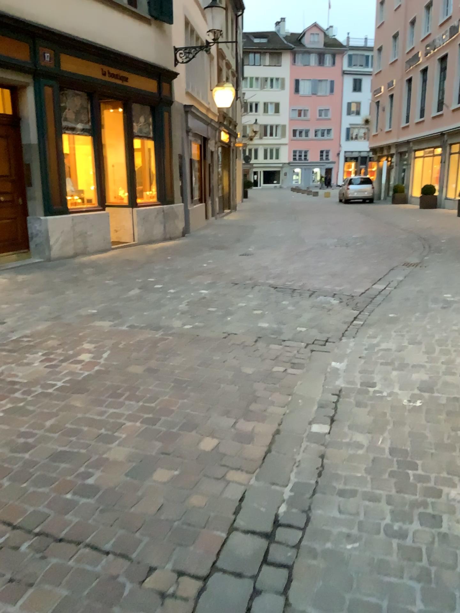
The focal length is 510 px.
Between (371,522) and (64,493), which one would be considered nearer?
(371,522)

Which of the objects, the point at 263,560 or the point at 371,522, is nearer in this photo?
the point at 263,560

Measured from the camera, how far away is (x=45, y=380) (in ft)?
10.8

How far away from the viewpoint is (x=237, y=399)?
3.03 m

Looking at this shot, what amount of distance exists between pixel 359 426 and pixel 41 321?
3149 millimetres

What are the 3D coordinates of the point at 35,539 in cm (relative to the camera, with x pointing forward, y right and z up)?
(182, -69, -85)

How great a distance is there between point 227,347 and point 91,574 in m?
2.40

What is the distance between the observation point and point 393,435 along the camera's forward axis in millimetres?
2598

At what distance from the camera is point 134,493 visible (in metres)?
2.10

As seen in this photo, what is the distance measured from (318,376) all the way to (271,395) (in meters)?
0.49

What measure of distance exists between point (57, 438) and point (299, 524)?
1.28 metres

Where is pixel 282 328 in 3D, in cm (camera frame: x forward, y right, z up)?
(453, 48, -25)

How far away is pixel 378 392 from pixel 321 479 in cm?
107

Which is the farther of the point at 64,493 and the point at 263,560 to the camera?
the point at 64,493

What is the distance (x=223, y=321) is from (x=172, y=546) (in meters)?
2.95

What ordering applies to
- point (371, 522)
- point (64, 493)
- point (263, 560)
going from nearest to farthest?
point (263, 560) → point (371, 522) → point (64, 493)

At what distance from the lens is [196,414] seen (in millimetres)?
2830

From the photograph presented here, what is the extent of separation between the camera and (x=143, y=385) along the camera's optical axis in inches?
126

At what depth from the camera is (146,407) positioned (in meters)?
2.90

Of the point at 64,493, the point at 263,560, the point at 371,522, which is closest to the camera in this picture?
the point at 263,560

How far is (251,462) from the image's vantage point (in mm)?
2361

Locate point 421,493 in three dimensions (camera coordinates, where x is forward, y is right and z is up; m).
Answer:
(2.11, 0.80, -0.80)

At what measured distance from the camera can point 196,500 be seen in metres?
2.07
